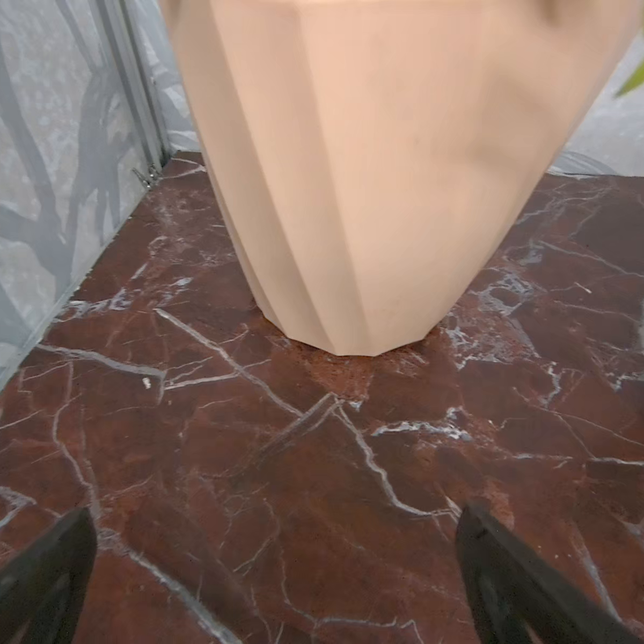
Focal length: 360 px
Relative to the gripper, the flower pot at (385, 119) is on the right.
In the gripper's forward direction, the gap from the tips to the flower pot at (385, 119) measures 6.4cm.
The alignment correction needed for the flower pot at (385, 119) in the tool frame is 3.5cm right and 8.9cm up.
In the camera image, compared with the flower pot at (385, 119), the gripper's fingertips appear lower.
